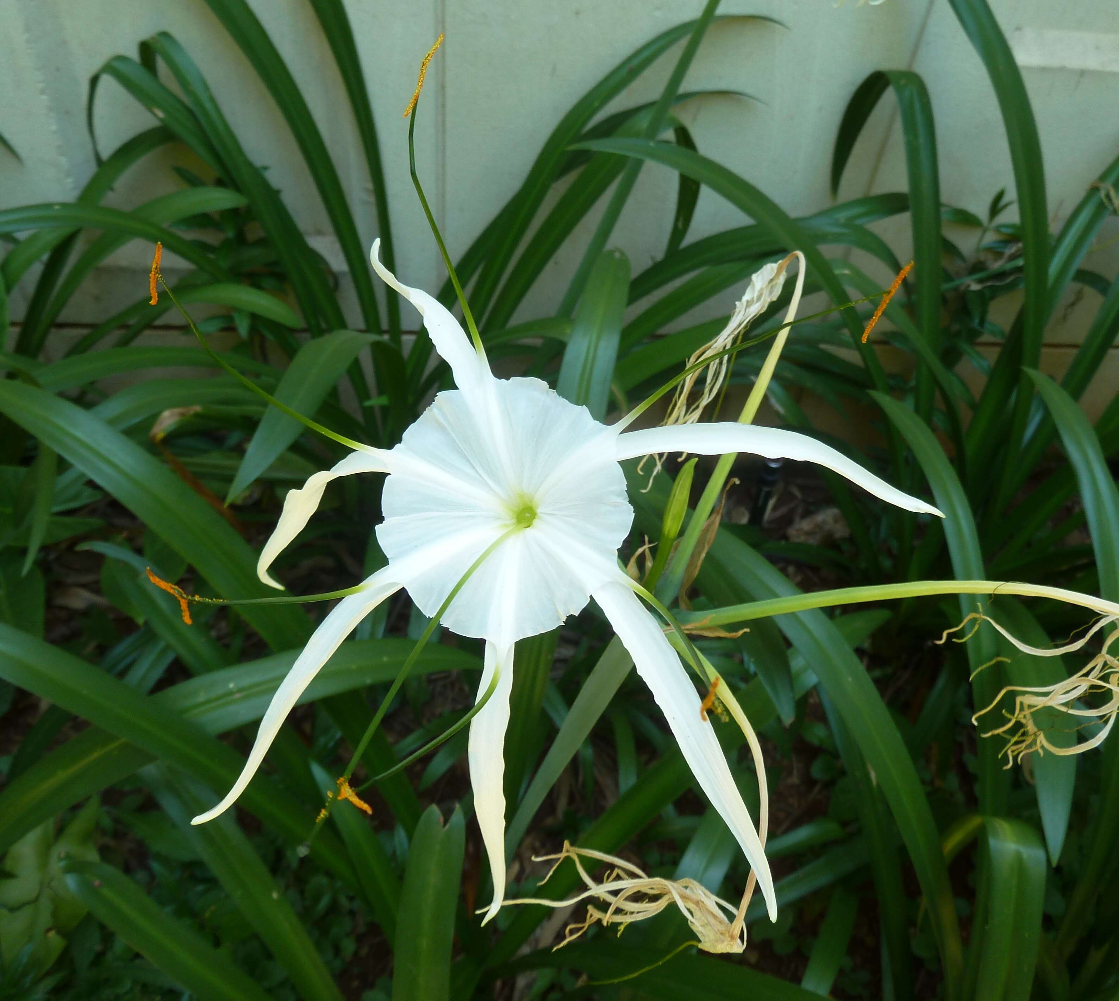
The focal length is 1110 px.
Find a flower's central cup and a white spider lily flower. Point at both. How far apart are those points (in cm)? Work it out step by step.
Flower's central cup: at (502, 494), depth: about 28.1 cm
White spider lily flower: at (535, 561), depth: about 27.2 cm
Offset across the image: about 1.8 cm
Depth offset = 28.1 - 27.2 = 0.9 cm
Straight-line distance = sqrt(offset across the image^2 + depth offset^2) = sqrt(1.8^2 + 0.9^2) = 2.0 cm
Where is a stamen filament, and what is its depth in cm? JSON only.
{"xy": [432, 218], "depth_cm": 28.6}
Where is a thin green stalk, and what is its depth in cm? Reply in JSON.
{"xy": [727, 460], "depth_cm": 29.5}
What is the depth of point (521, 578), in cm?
27.1
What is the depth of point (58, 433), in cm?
41.7
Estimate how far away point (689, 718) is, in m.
0.254
